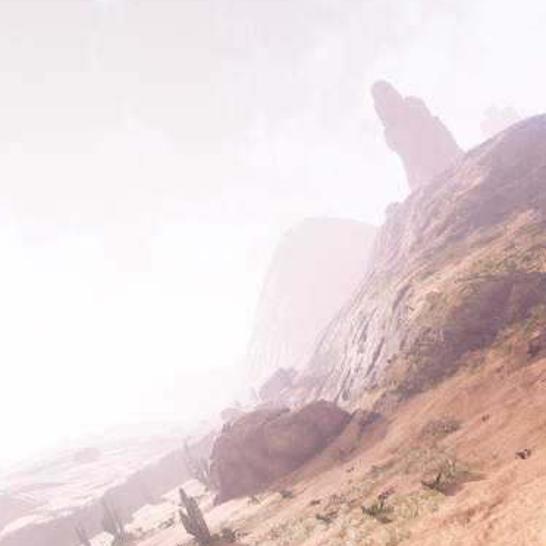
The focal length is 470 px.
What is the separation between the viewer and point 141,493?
60389 mm

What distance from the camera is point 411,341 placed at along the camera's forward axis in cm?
3428

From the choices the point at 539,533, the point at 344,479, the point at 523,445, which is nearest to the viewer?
the point at 539,533

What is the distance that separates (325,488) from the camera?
841 inches

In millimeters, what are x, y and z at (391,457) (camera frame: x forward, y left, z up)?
(20815, -5522, -8641)

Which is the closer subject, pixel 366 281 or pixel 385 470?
pixel 385 470

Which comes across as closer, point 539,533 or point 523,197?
point 539,533

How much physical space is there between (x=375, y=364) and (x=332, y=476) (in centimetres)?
2767

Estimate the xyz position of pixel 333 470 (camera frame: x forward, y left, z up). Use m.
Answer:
(24.01, -3.30, -10.65)

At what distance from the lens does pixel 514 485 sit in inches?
465

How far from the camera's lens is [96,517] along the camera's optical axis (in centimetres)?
6096

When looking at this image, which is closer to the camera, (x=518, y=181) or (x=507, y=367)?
(x=507, y=367)

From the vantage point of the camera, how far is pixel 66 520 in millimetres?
59911

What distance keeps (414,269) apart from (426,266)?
2.86 metres

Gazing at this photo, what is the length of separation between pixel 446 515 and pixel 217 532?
15.3 metres

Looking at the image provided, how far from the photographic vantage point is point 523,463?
1291 centimetres

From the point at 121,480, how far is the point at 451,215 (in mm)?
61481

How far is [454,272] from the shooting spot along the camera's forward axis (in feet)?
138

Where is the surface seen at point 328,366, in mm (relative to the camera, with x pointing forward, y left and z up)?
(66273, -8071, -13778)

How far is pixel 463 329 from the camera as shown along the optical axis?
30.2m

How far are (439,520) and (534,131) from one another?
68.4 metres

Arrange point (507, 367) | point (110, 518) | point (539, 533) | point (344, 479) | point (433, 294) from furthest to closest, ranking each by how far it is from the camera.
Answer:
point (110, 518) > point (433, 294) > point (507, 367) > point (344, 479) > point (539, 533)

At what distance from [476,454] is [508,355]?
11.5 meters
